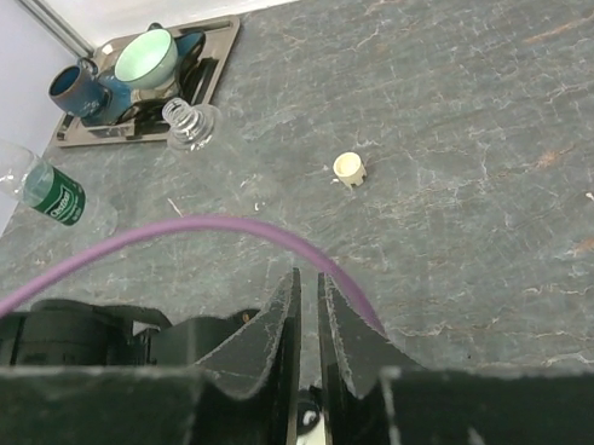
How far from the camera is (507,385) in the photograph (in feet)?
0.109

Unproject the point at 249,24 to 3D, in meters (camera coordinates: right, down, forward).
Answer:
(-0.079, -0.333, 0.795)

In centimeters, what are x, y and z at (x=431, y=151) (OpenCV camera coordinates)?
(15.2, -8.0, 53.0)

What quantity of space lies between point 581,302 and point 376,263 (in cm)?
19.1

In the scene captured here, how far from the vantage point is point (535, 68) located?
0.521 meters

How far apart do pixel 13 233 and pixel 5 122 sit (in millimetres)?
236

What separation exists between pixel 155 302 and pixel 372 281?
280 millimetres

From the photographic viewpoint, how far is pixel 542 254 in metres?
0.428

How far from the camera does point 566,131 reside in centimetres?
47.2

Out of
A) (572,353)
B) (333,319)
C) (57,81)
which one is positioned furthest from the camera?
(57,81)

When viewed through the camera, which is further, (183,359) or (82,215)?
(82,215)

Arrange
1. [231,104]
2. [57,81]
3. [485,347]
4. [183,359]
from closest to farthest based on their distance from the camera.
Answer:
1. [183,359]
2. [485,347]
3. [231,104]
4. [57,81]

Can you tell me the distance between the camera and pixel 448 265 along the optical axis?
0.461m

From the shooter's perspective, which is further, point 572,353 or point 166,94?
point 166,94

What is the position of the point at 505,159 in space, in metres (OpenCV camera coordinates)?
(0.219, -0.067, 0.487)

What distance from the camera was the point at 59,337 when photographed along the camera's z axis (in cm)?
25.0

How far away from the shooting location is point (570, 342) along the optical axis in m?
0.386

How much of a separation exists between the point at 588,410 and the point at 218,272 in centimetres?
56.1

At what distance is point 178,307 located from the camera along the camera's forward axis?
0.581m

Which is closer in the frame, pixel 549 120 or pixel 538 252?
pixel 538 252

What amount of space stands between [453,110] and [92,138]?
2.006 feet

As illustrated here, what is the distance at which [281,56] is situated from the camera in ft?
2.360

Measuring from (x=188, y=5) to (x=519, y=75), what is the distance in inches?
24.30
